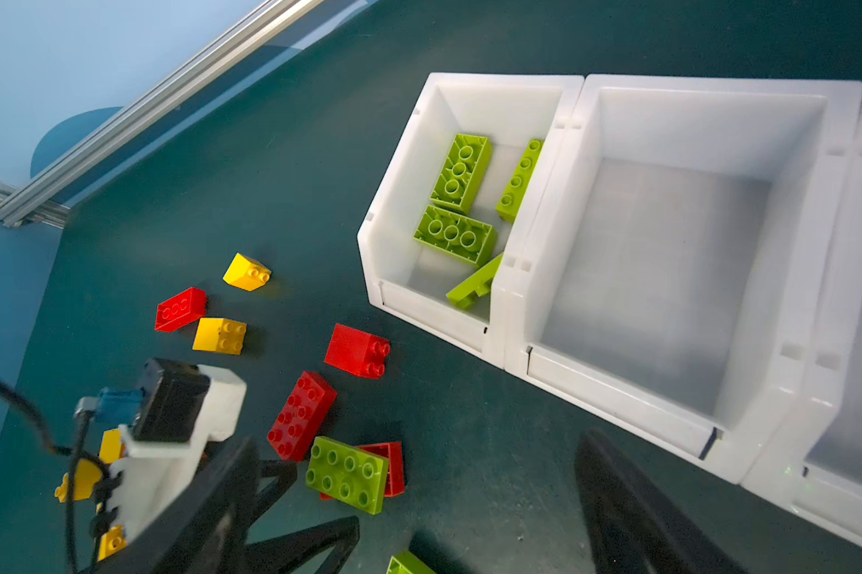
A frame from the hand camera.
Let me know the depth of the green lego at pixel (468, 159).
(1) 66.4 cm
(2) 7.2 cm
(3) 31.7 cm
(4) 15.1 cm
3
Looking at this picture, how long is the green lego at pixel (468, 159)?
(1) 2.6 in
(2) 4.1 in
1
